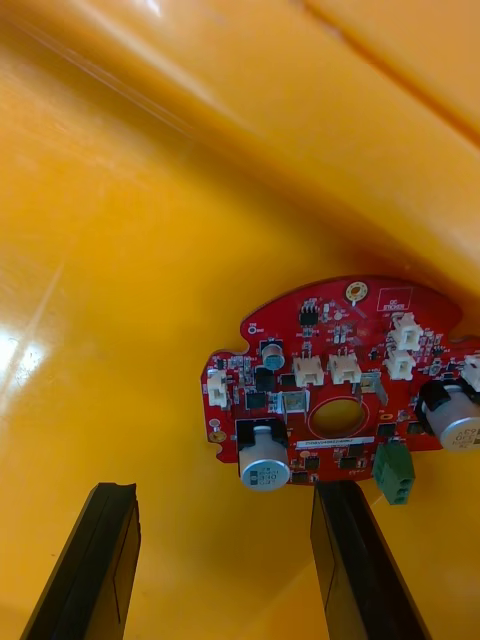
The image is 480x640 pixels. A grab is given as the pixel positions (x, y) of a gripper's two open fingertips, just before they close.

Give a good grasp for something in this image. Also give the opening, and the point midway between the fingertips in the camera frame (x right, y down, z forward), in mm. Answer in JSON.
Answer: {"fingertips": [[321, 400], [326, 327]], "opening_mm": 28, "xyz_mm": [28, 17, 120]}

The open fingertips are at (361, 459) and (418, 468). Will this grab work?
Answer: Yes

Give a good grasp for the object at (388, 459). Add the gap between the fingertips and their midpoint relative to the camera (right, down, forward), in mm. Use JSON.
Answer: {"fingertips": [[350, 461], [428, 468]], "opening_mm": 31, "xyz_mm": [58, 56, 143]}

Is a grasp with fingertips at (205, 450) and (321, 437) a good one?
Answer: Yes

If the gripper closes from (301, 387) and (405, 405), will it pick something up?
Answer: No

